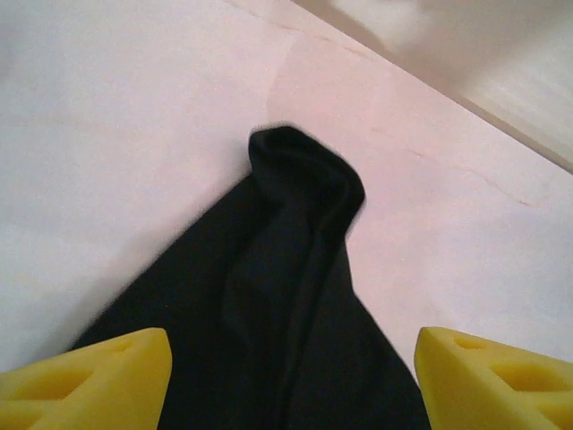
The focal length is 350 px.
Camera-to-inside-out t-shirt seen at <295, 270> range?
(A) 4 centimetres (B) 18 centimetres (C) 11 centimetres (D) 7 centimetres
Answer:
B
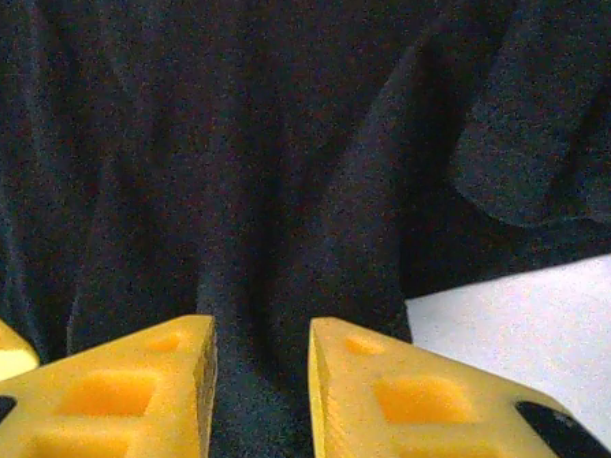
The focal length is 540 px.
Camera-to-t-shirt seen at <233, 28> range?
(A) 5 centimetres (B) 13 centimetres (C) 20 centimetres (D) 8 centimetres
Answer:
C
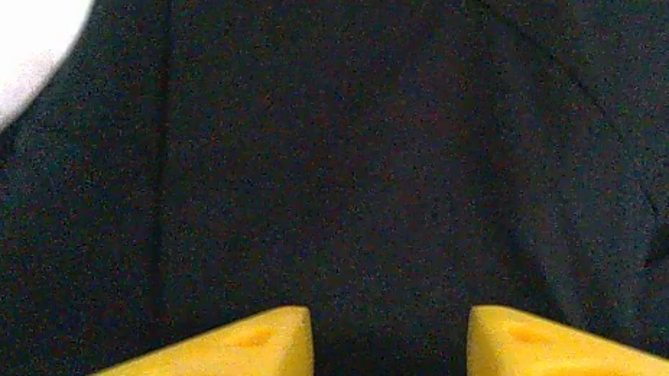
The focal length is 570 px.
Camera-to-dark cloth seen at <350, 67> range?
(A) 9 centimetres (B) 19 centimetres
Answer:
B
